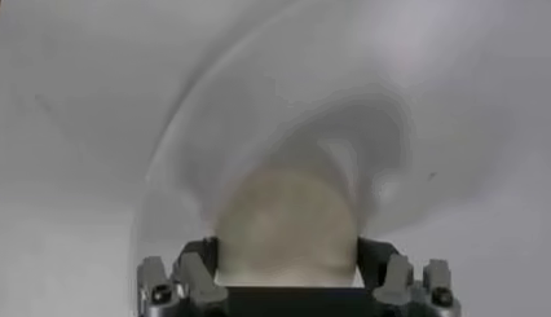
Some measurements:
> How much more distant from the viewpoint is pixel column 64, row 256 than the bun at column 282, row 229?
Around 4.3cm, I think.
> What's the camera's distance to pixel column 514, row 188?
Around 23.7cm.
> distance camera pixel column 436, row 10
22.0cm or so.
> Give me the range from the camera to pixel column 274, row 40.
It's 21.9cm away.
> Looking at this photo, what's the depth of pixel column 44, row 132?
About 24.5cm from the camera.
